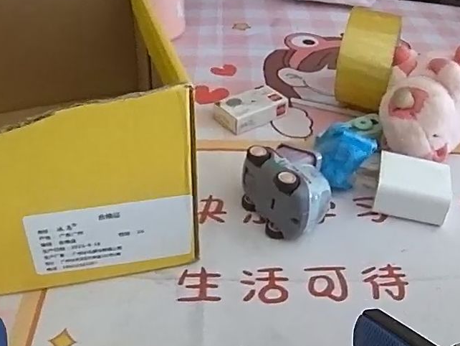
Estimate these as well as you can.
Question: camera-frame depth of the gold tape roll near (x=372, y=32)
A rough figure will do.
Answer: The camera is 39 cm from the gold tape roll near (x=372, y=32).

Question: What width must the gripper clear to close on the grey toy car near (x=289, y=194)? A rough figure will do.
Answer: Close to 6 cm.

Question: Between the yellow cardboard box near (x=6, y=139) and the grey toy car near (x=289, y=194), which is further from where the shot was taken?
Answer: The farther one is the grey toy car.

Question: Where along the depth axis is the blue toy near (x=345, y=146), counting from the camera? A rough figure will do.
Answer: Looks like 34 cm.

